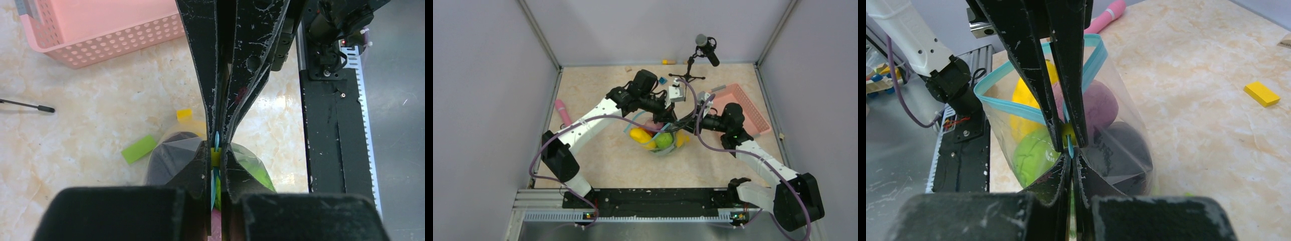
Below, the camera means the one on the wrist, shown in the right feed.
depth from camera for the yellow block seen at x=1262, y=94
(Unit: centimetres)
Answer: ~37.9 cm
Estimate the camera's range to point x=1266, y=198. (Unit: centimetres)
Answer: ~29.2 cm
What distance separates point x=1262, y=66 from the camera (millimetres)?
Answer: ~430 mm
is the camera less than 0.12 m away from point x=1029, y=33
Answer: yes
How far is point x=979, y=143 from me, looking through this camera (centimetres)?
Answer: ~47.3 cm
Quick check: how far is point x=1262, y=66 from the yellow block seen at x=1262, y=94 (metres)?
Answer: ~0.092 m
